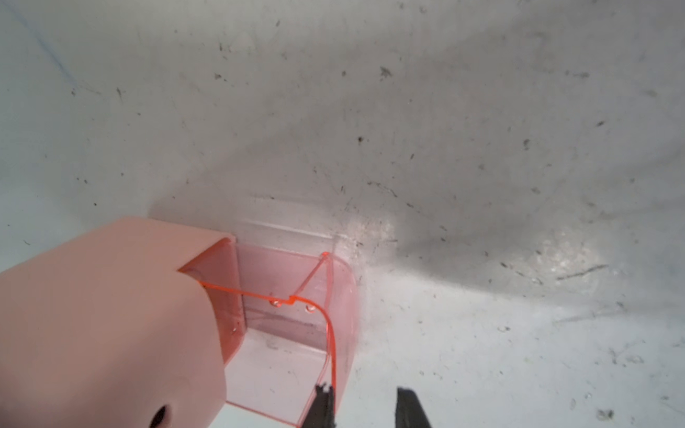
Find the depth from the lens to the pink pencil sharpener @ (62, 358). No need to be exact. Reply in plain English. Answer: Around 9 centimetres.
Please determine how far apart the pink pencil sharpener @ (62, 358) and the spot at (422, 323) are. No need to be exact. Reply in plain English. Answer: Approximately 11 centimetres.
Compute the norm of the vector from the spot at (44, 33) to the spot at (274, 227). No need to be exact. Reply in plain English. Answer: Approximately 11 centimetres.
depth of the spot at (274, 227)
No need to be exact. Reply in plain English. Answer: About 14 centimetres from the camera.
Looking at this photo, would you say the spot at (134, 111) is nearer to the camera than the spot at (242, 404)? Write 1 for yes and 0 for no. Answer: 1
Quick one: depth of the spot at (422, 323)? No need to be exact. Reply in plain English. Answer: I'd estimate 13 centimetres.
